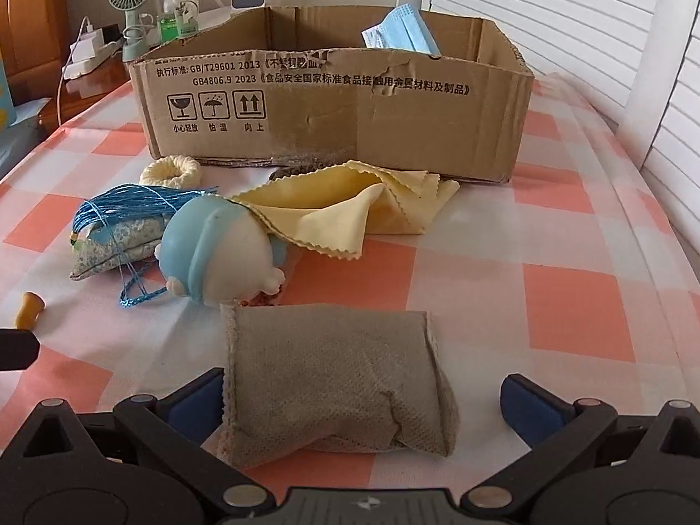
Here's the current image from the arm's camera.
What depth does the camera see the blue face mask at? Give it in centimeters. Just the number. Answer: 26.7
Distance from camera: which is greater, the grey cloth pouch or the yellow cloth? Answer: yellow cloth
I need the actual distance from the yellow cloth seen at [338, 215] to the cardboard box seen at [327, 115], not the on-screen one. Give it in centimeters. Just the number. Answer: 9.2
How far away from the viewer does the blue tasselled sachet sit? Give it in centimeters. Just the number. Answer: 18.0
